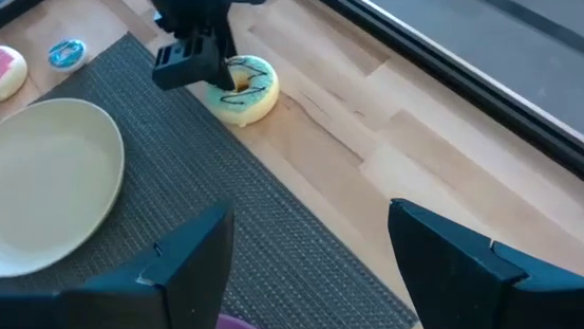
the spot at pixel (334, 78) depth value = 39.8 centimeters
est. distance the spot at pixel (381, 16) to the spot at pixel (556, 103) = 124.4 centimeters
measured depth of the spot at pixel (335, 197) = 34.2 centimeters
